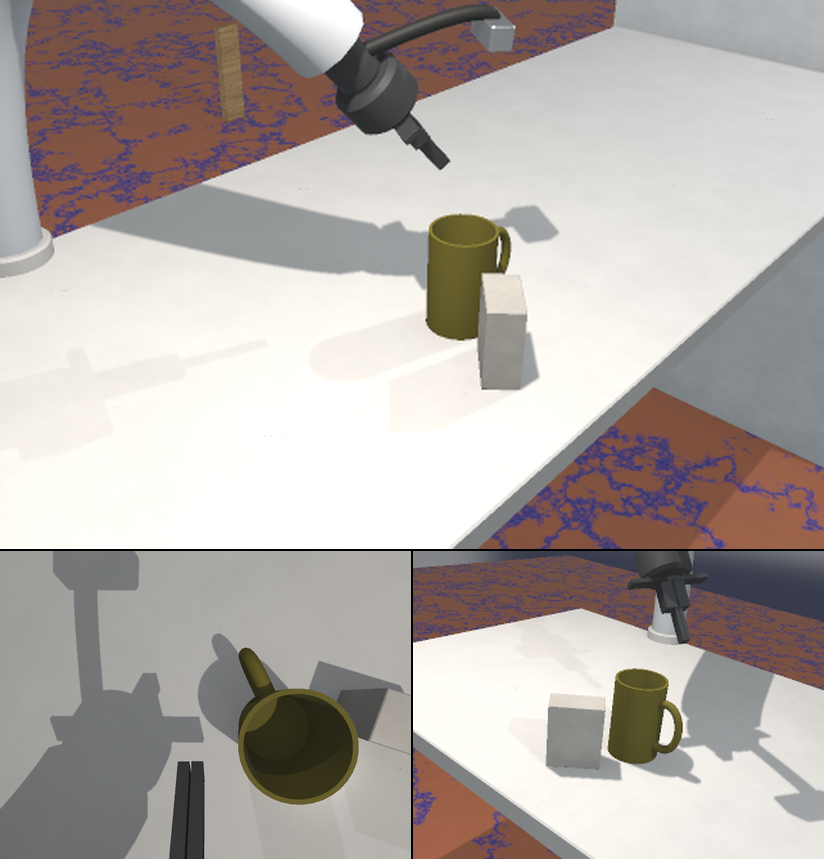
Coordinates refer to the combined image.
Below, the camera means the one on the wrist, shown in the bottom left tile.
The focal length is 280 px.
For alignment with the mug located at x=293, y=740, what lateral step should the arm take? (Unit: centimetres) Right: 8.5 centimetres
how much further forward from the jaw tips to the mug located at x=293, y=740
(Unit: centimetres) 9.8 centimetres
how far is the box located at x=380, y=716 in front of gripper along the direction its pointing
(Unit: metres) 0.053 metres
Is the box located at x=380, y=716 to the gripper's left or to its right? Right
